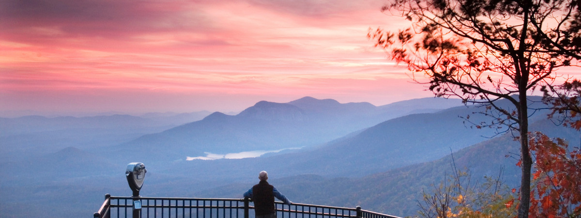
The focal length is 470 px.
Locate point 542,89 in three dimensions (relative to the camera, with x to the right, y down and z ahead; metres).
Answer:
(3.87, -0.29, 7.30)

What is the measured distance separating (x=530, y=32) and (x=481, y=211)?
337cm

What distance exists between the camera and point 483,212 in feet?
28.8

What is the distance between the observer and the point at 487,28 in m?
7.80

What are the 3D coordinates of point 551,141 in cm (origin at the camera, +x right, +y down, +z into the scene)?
(422, 53, 766)

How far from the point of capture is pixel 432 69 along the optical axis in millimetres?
7922

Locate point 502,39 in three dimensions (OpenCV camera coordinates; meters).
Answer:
(3.39, -1.11, 7.59)

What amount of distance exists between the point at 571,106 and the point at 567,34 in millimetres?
1136

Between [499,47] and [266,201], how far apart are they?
5.01 meters

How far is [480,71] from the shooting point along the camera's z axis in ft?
26.4

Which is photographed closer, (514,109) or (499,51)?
(499,51)

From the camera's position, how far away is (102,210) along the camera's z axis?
823 centimetres

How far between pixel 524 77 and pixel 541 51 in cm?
66

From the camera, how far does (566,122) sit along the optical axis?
8266 millimetres

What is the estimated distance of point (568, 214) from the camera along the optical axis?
7.96m

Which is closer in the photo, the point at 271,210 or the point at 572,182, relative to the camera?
the point at 572,182

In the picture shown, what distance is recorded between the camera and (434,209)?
1028cm

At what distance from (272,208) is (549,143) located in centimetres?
503

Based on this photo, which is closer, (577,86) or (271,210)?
(577,86)

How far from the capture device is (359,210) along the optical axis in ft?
30.8

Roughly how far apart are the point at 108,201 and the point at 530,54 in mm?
7938
